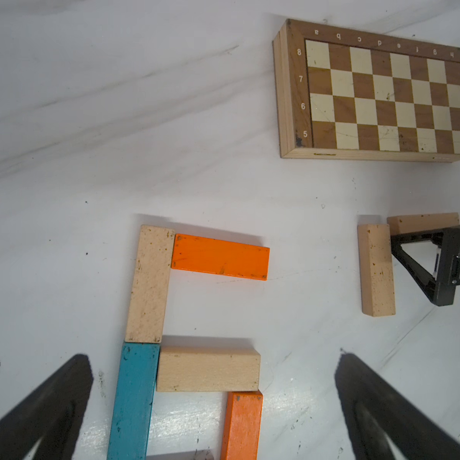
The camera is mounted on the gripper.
End to end, the orange top bar @ x=201, y=254 spans about 3 in.
Looking at the checkered board @ x=375, y=96 and the teal block, what sits nearer the lens is the teal block.
